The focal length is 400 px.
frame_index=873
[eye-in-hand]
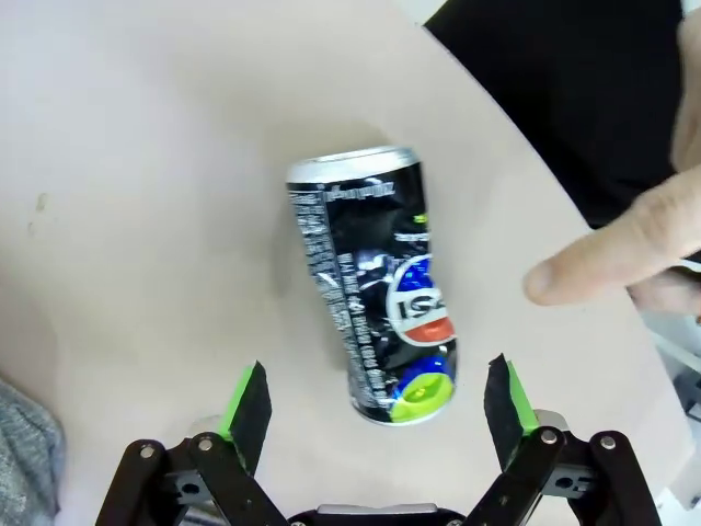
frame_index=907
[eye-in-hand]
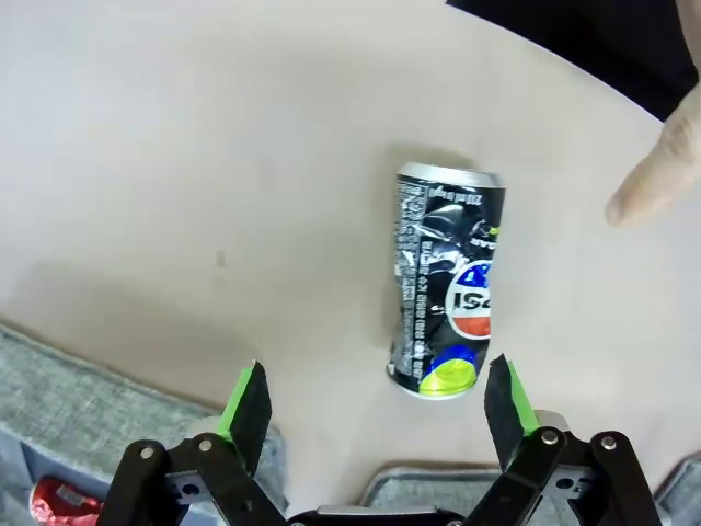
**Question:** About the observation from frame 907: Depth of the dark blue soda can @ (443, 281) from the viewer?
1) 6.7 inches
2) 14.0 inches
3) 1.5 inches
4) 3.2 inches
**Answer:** 1

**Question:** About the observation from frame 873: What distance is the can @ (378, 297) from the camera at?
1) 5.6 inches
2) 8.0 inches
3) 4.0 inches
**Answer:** 1

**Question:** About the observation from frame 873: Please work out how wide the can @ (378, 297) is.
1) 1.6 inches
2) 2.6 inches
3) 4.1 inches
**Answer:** 1

